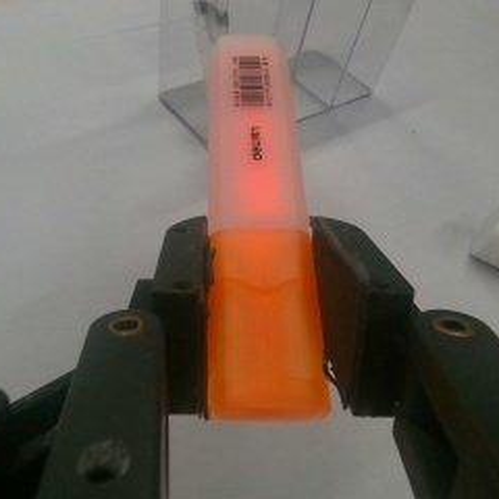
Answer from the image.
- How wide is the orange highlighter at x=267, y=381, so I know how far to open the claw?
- 24 mm
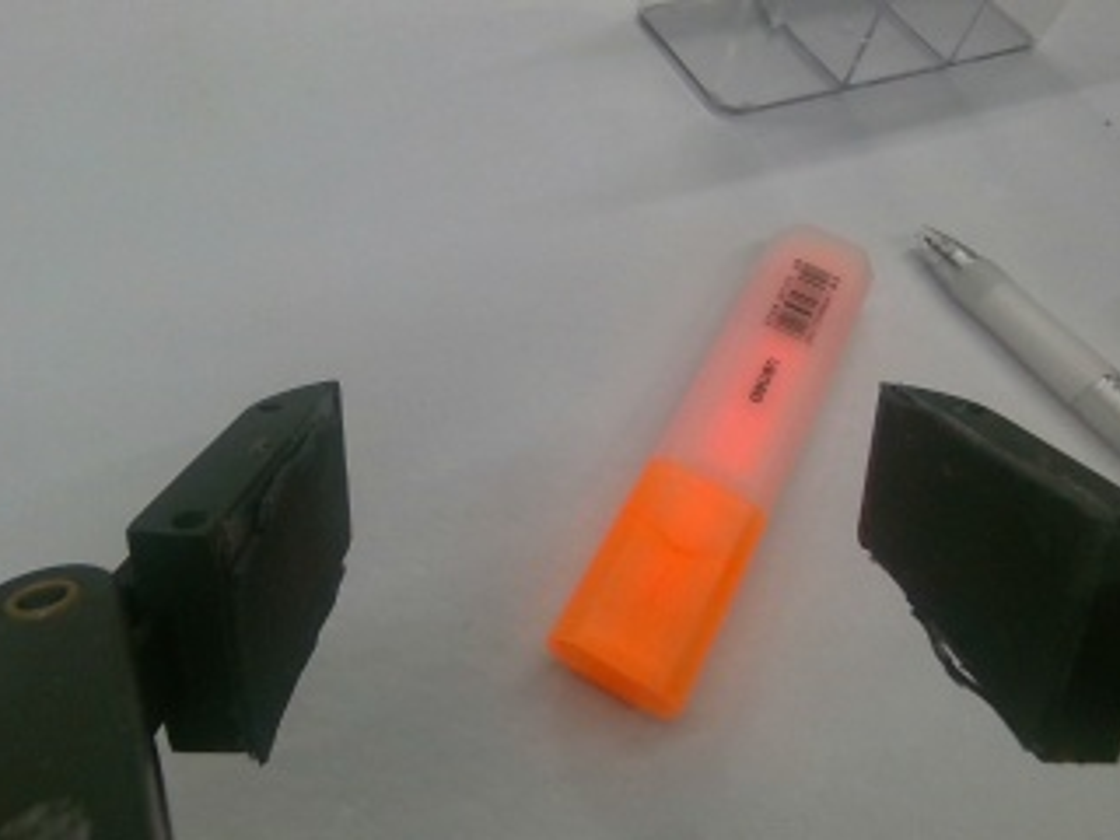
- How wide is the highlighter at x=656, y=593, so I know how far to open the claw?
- 23 mm
